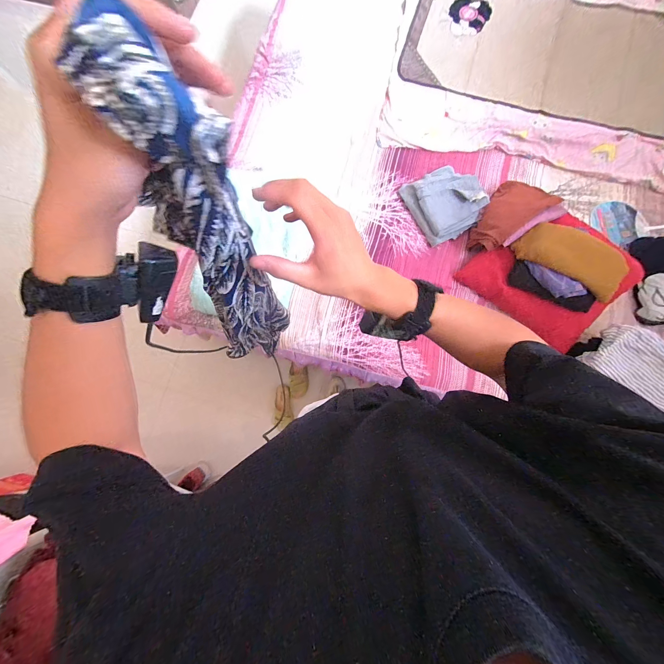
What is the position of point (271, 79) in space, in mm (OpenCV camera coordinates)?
(-258, -1070, 1192)

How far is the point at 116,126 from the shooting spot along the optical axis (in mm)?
138

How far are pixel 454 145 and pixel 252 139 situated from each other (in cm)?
81.4

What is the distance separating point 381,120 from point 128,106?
4.253ft

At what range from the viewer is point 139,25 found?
0.138 metres

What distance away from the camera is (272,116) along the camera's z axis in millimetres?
1154

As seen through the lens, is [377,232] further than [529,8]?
No

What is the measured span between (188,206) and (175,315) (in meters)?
0.948

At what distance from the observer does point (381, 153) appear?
3.654 ft

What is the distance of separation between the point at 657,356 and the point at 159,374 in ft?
6.562

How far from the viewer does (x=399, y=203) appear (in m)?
1.057

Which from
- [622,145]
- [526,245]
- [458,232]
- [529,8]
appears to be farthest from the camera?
[529,8]

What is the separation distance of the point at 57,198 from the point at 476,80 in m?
1.579

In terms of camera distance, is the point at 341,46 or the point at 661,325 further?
the point at 341,46

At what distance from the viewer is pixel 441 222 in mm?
987

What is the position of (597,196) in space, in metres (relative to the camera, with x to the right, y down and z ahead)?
(0.977, -0.500, 1.037)

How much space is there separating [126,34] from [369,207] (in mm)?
1027

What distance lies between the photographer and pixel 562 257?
2.870 ft

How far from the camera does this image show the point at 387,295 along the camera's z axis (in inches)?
11.97

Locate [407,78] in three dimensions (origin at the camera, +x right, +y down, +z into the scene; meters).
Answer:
(0.314, -1.058, 1.175)

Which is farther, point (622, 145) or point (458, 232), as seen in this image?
point (622, 145)

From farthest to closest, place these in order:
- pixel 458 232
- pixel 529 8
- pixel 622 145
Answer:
pixel 529 8 → pixel 622 145 → pixel 458 232

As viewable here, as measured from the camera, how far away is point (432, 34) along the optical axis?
1222mm
